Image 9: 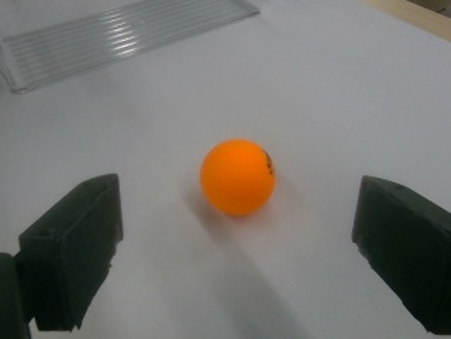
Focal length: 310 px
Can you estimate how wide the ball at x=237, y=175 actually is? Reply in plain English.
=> Probably around 0.038 m.
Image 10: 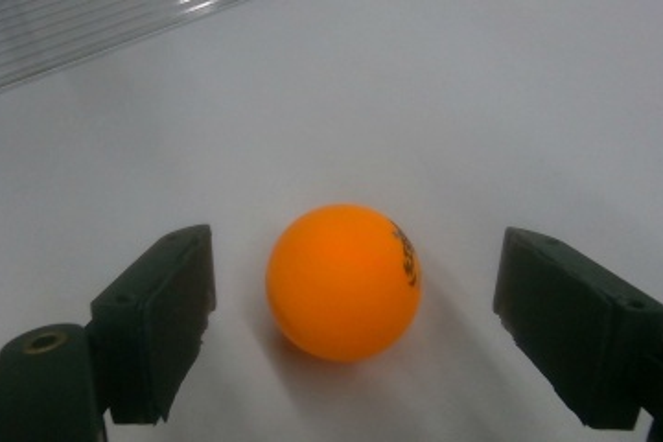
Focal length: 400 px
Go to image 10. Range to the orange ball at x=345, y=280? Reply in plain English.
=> Depth: 0.093 m.
